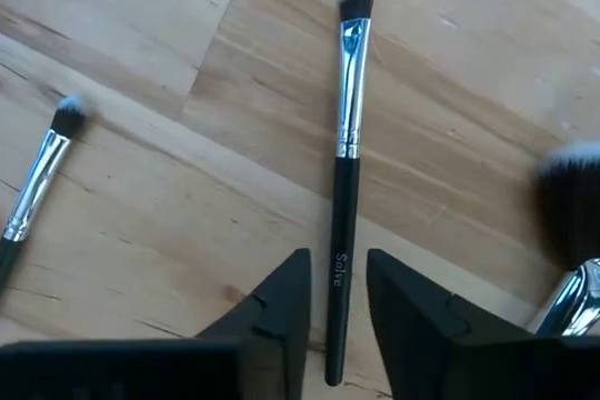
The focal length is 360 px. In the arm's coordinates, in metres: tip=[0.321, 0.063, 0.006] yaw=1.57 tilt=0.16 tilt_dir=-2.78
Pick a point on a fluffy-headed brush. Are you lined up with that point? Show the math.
Fluffy-headed brush: at (599, 211)
Where the gripper would land: (343, 249)
Error right in the picture ≈ 0.080 m
Error up in the picture ≈ 0.013 m
Picture right, in the arm's axes = (cos(yaw), sin(yaw)) = (cos(1.57), sin(1.57)) = (0.001, 1.000)
Picture up, in the arm's axes = (-sin(yaw), cos(yaw)) = (-1.000, 0.001)
Move = error right × picture right + error up × picture up = 0.080 × (0.001, 1.000) + 0.013 × (-1.000, 0.001) = (-0.013, 0.080) m
Goal = tip + move = (0.321, 0.063) + (-0.013, 0.080) = (0.308, 0.143) m
Distance to move = √((-0.013)² + 0.080²) = 0.081 m
Lined up (within 0.02 m)? 0.081 ≥ 0.02, so no
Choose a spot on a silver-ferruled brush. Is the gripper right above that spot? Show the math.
Silver-ferruled brush: at (346, 167)
Where the gripper would land: (343, 249)
Error right in the picture ≈ 0.000 m
Error up in the picture ≈ 0.027 m
Picture right, in the arm's axes = (cos(yaw), sin(yaw)) = (cos(1.57), sin(1.57)) = (0.001, 1.000)
Picture up, in the arm's axes = (-sin(yaw), cos(yaw)) = (-1.000, 0.001)
Move = error right × picture right + error up × picture up = 0.000 × (0.001, 1.000) + 0.027 × (-1.000, 0.001) = (-0.027, 0.000) m
Goal = tip + move = (0.321, 0.063) + (-0.027, 0.000) = (0.294, 0.063) m
Distance to move = √((-0.027)² + 0.000²) = 0.027 m
Lined up (within 0.02 m)? 0.027 ≥ 0.02, so no
